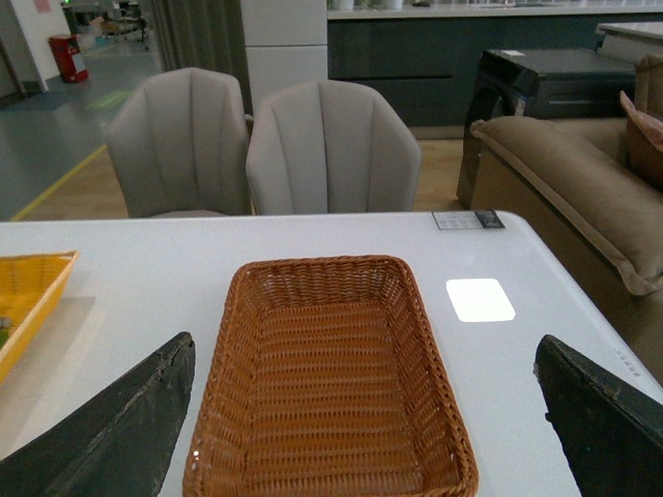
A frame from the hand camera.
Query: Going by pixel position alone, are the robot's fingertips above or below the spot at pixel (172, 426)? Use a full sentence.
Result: In the 2D image, the robot's fingertips are above the spot at pixel (172, 426).
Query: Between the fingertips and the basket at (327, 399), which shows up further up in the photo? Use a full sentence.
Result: In the photo, the fingertips appear further up.
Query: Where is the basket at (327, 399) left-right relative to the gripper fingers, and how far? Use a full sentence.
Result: The lateral offset of the basket at (327, 399) from the gripper fingertips is 1.3 cm left.
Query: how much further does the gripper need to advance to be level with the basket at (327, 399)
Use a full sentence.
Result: Along the tool axis, the basket at (327, 399) sits beyond the tool tip by 24.5 cm.
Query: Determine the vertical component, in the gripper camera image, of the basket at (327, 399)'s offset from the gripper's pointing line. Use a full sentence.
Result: In the eye-in-hand camera, the up/down gap between the gripper's aim and the basket at (327, 399) is 30.7 cm down.
